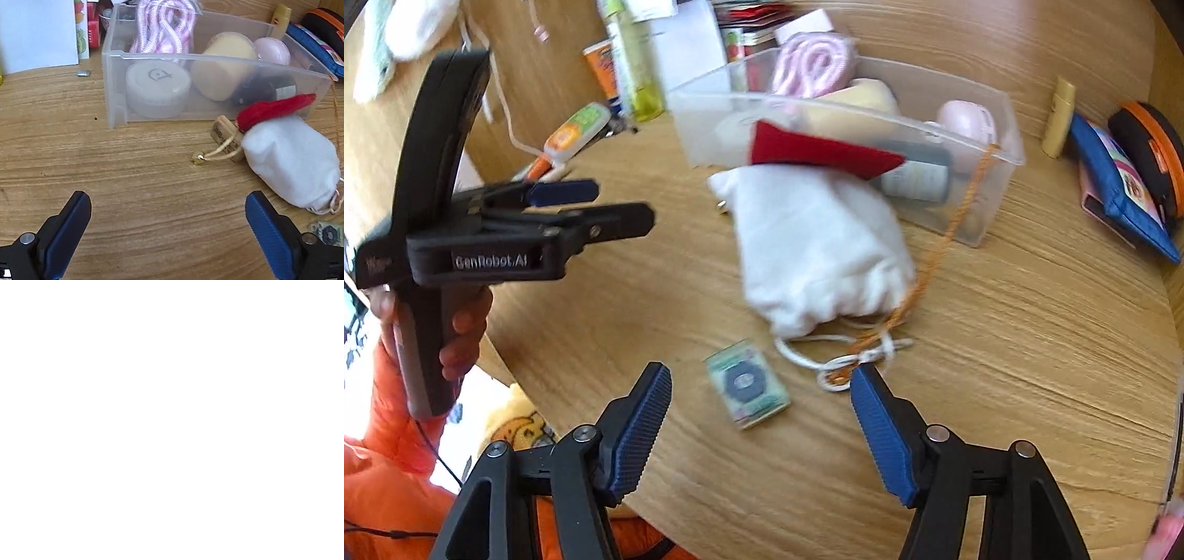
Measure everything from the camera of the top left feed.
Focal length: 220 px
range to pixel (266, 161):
5.8 inches
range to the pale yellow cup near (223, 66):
6.6 inches
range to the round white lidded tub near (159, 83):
6.7 inches
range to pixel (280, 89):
7.8 inches
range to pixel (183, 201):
6.2 inches
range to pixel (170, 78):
6.7 inches
